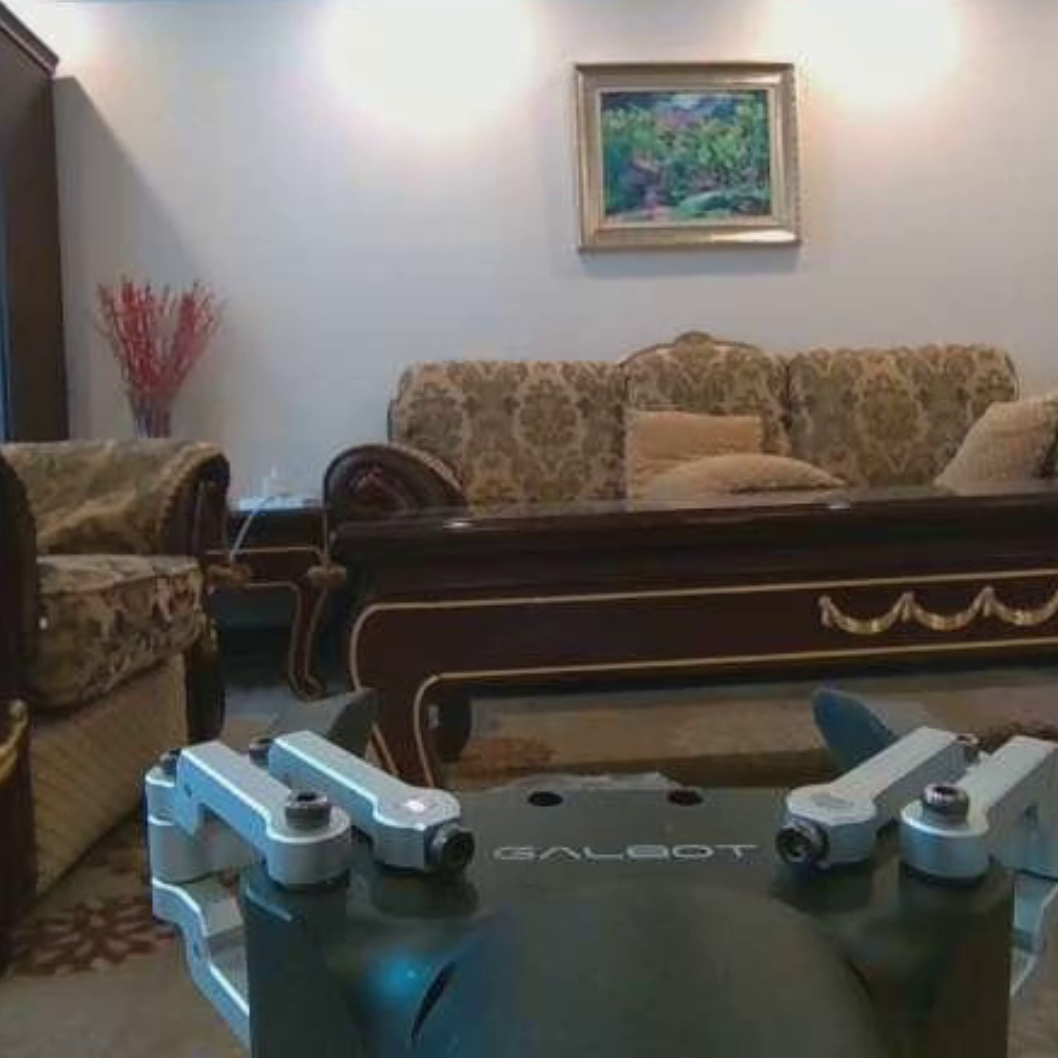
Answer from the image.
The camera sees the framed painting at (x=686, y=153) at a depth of 11 feet.
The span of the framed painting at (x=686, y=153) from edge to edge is 3 feet.
